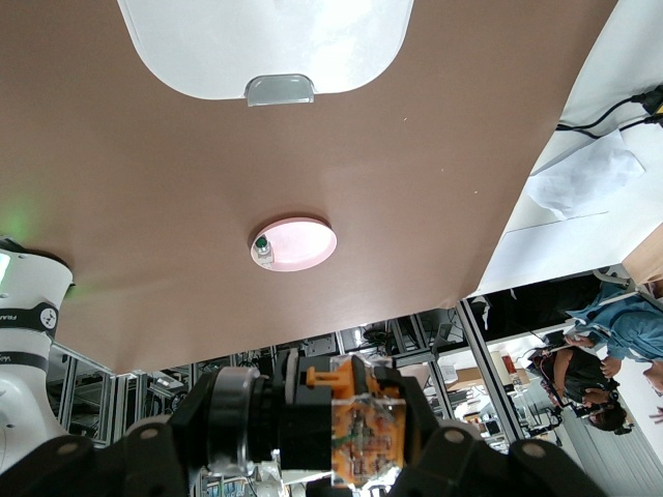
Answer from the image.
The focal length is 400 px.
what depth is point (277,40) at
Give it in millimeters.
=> roughly 342 mm
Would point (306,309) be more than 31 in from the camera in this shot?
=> yes
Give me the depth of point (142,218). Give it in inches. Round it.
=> roughly 28 in
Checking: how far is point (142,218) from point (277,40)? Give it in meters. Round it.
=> roughly 0.48 m
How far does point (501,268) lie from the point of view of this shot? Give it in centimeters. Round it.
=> roughly 125 cm
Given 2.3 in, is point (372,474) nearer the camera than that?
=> no
